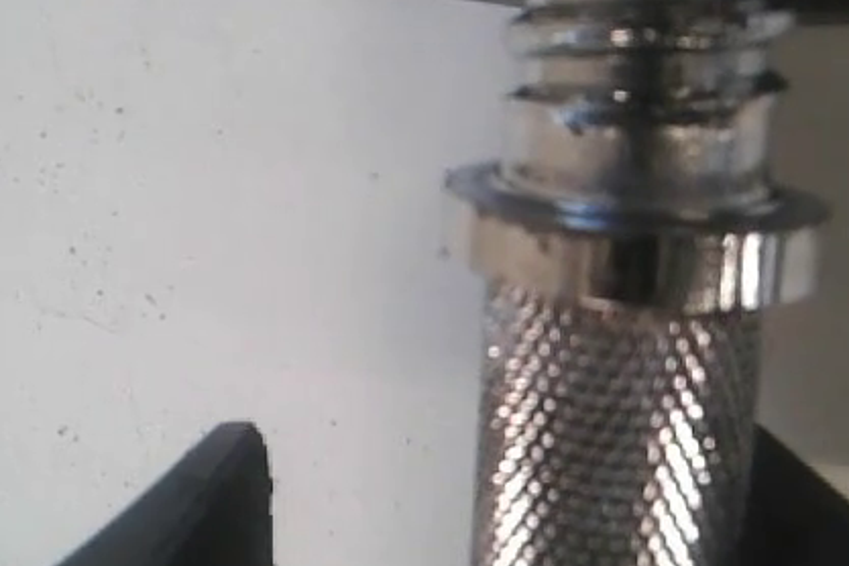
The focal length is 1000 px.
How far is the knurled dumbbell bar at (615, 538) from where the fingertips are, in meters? About 0.036 m
